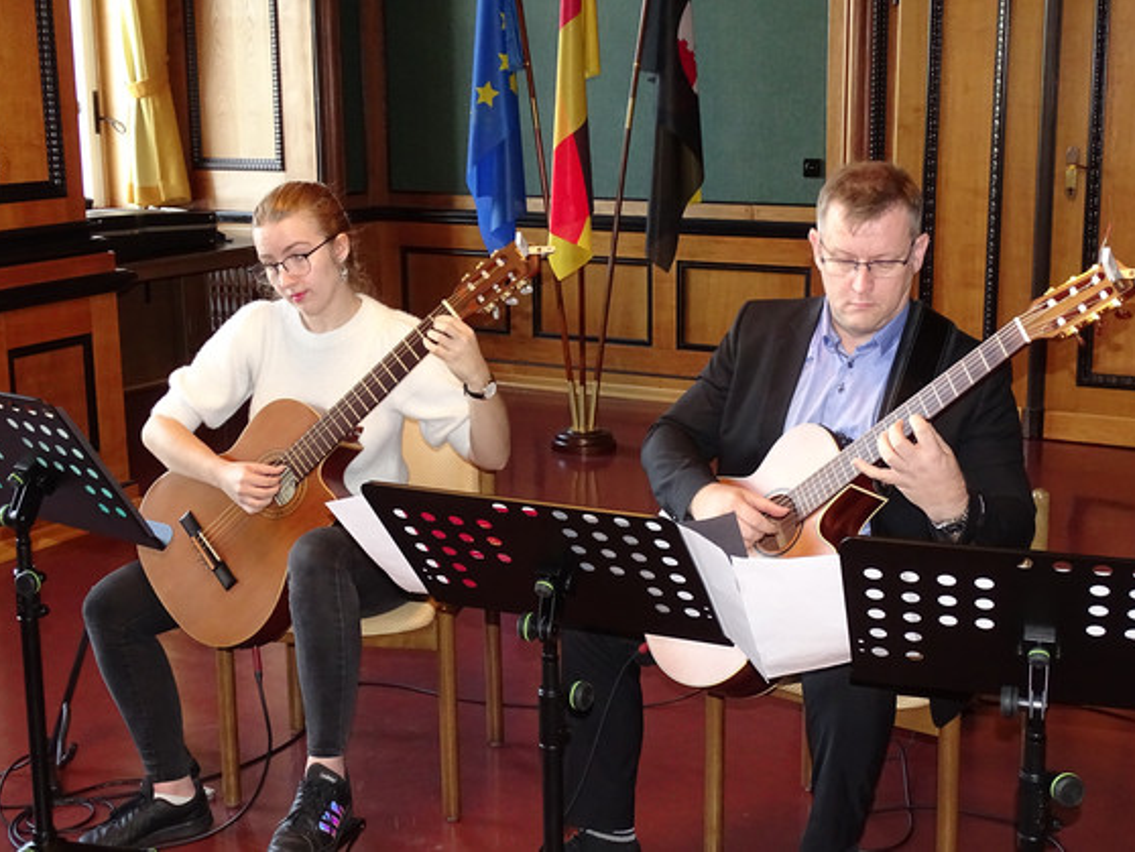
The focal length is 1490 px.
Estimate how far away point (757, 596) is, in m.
1.97
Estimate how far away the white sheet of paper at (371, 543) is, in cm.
220.9
